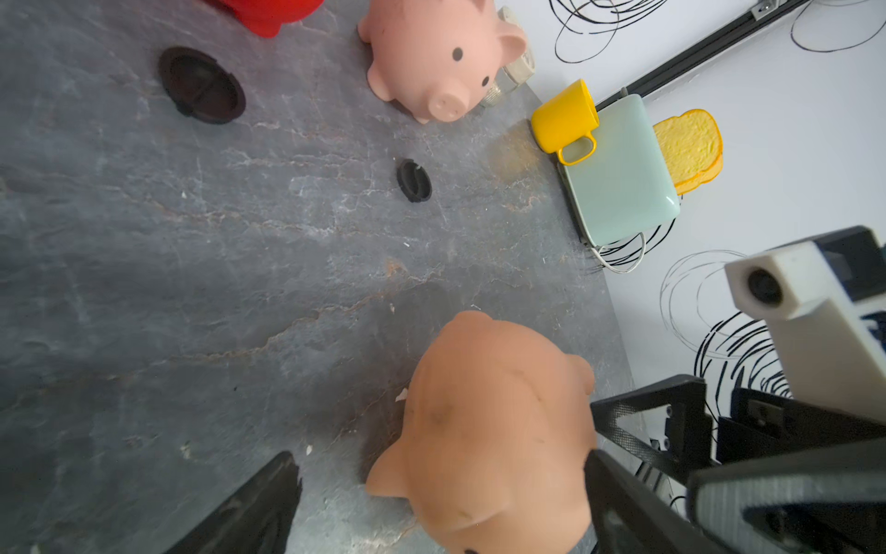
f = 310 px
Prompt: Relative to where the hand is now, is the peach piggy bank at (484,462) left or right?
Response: For the peach piggy bank at (484,462), it's right.

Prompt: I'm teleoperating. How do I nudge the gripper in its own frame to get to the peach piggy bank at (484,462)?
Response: Go 1.8 cm to the right, 3.1 cm down and 1.9 cm forward.

